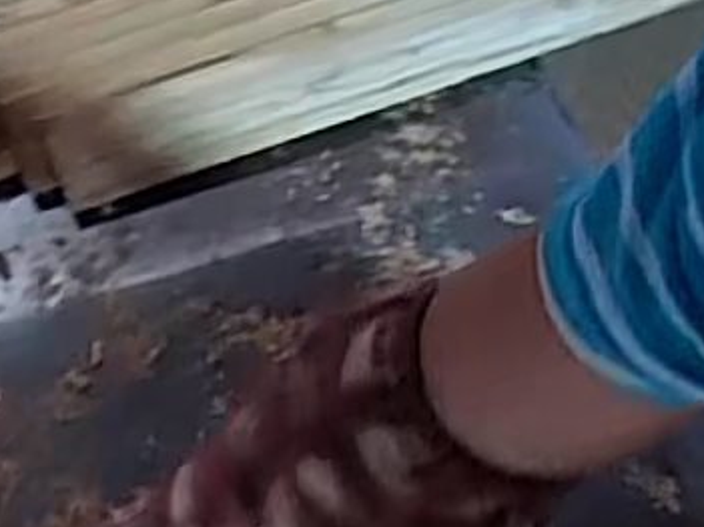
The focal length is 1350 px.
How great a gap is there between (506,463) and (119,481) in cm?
43.7

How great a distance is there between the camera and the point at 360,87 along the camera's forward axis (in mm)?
899

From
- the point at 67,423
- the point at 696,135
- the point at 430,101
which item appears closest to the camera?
the point at 696,135

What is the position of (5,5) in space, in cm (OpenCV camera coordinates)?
(-23.8, -17.8, 91.0)

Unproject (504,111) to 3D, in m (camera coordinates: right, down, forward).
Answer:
(0.103, -0.103, 0.913)

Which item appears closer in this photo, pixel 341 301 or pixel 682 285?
pixel 682 285

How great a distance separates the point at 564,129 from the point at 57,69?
1.119ft

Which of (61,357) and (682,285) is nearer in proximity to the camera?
(682,285)

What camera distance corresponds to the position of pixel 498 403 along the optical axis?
0.39 m

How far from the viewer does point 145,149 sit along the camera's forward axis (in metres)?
0.88

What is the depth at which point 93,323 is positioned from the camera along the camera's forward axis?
0.84 m

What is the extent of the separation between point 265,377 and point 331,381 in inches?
16.26

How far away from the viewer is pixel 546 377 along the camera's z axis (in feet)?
1.28

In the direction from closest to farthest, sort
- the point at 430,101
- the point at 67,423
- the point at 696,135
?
the point at 696,135 → the point at 67,423 → the point at 430,101

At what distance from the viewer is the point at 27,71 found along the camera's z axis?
87.8cm

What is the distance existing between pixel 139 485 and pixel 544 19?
412 millimetres

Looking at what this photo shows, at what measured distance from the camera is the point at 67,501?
30.75 inches

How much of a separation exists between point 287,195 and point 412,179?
0.08 m

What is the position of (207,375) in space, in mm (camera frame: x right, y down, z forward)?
(-88, 68, 816)

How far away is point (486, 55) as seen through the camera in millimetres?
910

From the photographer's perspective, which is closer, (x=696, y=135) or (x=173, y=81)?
(x=696, y=135)

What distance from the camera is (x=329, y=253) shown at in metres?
0.86

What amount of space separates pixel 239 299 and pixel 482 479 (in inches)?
17.97
